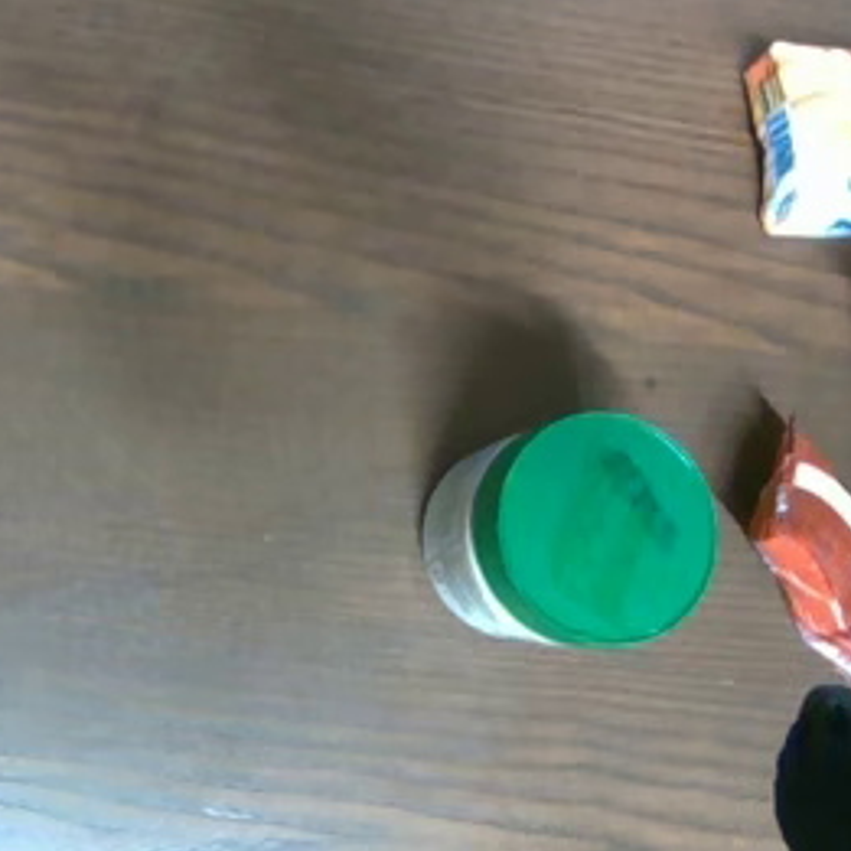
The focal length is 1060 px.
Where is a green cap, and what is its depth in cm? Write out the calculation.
Pixel: (595, 500)
Opposite edges: (595, 415), (595, 643)
Size in the image = 643 - 415 = 228 px
Physical size ≈ 6.2 cm
Depth = focal length · physical size / size in the image = 1060 · 6.2 / 228 = 28.8 cm
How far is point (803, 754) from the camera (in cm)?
9.2
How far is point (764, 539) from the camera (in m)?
0.383
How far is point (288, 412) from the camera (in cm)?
37.8
